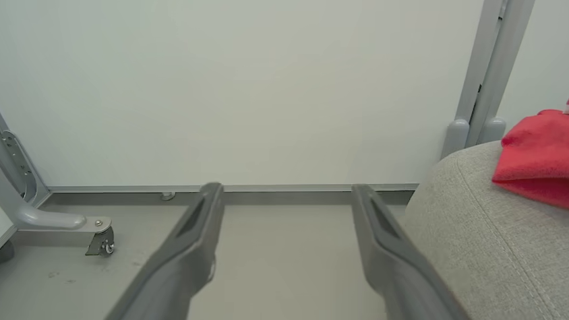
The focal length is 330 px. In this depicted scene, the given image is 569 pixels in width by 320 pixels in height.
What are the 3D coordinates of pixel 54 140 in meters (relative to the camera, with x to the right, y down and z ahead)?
(-0.526, -0.045, 0.732)

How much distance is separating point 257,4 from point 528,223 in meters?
0.495

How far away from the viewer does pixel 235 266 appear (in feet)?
2.243

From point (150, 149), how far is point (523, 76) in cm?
76.1

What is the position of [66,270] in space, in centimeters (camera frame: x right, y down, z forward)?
(-47.8, 24.3, 69.5)

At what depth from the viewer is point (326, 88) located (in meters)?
0.638

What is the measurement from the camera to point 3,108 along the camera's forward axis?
0.690 m

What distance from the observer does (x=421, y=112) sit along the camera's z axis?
0.657 metres

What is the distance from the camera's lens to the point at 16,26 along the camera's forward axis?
0.592m

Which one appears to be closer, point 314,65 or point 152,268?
point 152,268

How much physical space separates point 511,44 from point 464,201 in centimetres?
39.9

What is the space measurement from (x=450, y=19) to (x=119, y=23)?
0.579 meters

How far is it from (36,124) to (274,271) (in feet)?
2.023

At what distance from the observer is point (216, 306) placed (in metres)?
0.609

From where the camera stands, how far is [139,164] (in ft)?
2.487

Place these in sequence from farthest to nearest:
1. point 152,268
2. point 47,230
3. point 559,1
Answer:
point 47,230 → point 559,1 → point 152,268

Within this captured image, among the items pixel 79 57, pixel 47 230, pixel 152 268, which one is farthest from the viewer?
pixel 47 230

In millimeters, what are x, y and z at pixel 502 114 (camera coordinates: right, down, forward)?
(425, -89, 649)

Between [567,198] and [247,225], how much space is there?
61.3 cm

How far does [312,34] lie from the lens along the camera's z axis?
58.5cm

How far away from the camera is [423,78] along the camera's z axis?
620mm

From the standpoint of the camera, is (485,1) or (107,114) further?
(107,114)

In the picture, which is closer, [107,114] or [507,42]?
[507,42]
